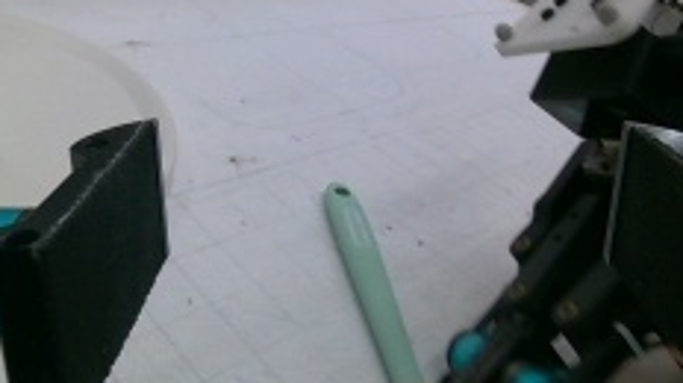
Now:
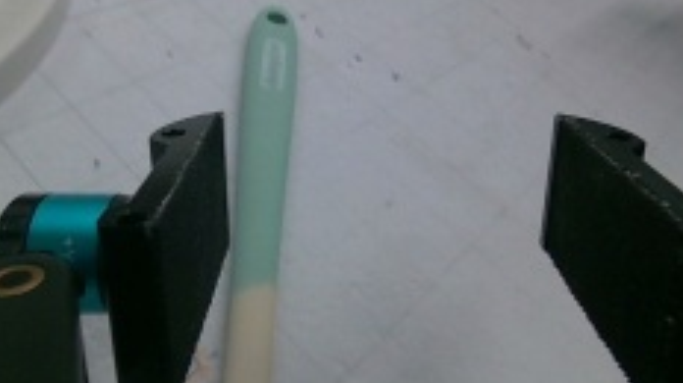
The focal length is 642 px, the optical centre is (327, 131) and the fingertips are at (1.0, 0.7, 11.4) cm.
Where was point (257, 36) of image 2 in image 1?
[335, 205]
